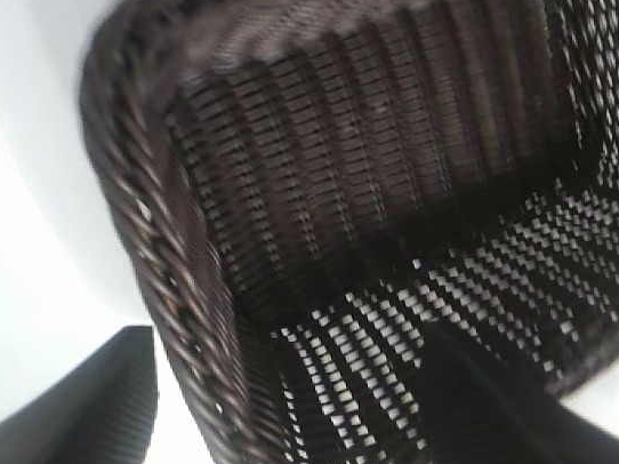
- the depth at point (577, 264)? Measure in centimeters.
- 33.3 cm
- From the camera's viewpoint, is point (336, 397) closer in than point (102, 180)?
- Nope
- Please compute the straight-line distance between point (250, 249) and point (41, 274). Measure in centimeters.
- 9.6 cm
- which is nearer, point (41, 274) or point (250, 249)
- Point (41, 274)
- Find the distance between point (336, 397) and point (75, 269). Measure in centimeters.
- 13.1 cm
